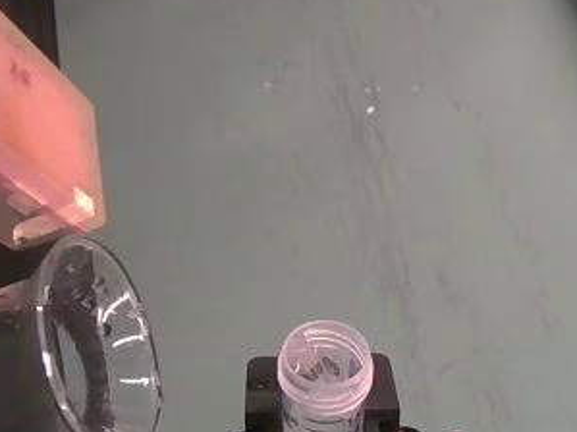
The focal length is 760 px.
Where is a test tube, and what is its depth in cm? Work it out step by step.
Position in the image: (323, 357)
Opposite edges: (284, 426), (361, 426)
Size in the image = 361 − 284 = 77 px
Physical size ≈ 1.4 cm
Depth = focal length × physical size / size in the image = 760 × 1.4 / 77 = 13.8 cm
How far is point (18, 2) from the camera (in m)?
0.520
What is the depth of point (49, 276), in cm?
13.8
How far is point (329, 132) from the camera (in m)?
0.861
